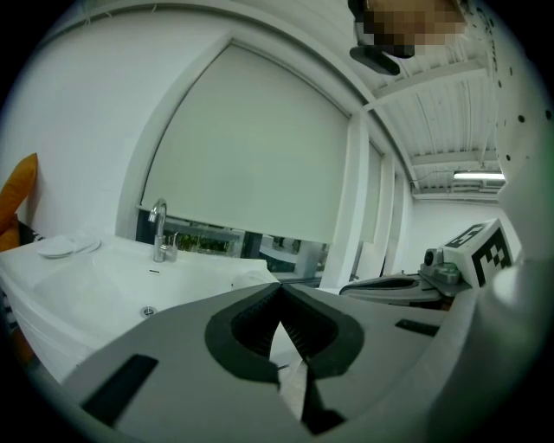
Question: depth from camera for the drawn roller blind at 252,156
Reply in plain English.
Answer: The distance between the lens and the drawn roller blind at 252,156 is 77.7 cm.

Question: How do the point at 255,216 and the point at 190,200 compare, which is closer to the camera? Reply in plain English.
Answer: Looking at the point at 255,216 and the point at 190,200, what sits nearer the lens is the point at 190,200.

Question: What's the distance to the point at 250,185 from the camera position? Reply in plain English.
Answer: The point at 250,185 appears at a camera distance of 79.7 cm.

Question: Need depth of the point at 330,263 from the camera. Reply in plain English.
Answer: The picture puts the point at 330,263 at a depth of 124.9 cm.

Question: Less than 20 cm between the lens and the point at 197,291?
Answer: No.

